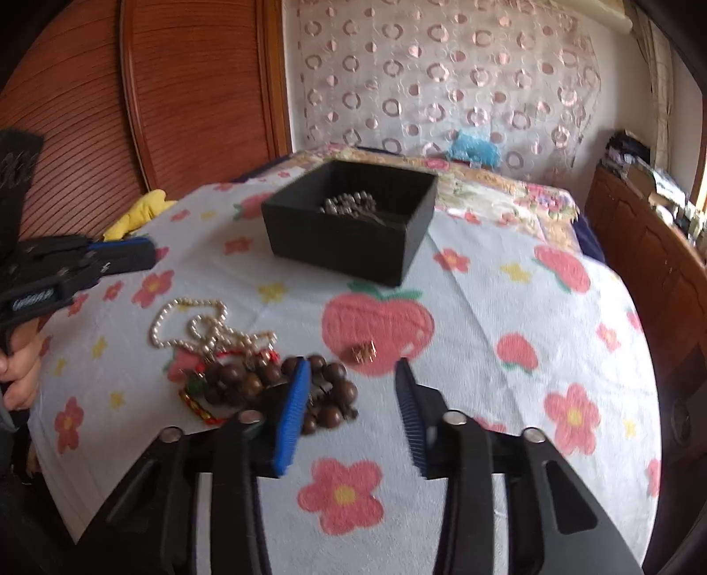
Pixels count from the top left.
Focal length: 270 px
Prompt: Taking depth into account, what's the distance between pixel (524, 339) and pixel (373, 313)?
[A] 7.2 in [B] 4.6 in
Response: [B] 4.6 in

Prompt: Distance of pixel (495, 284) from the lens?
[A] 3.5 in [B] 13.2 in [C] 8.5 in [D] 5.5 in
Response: [C] 8.5 in

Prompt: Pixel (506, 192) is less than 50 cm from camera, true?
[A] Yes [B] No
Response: [B] No

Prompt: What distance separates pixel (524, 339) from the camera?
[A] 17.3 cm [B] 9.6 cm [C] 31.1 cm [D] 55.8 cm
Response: [A] 17.3 cm

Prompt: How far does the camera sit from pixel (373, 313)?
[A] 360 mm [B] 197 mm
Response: [B] 197 mm

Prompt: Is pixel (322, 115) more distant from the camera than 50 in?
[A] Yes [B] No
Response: [A] Yes

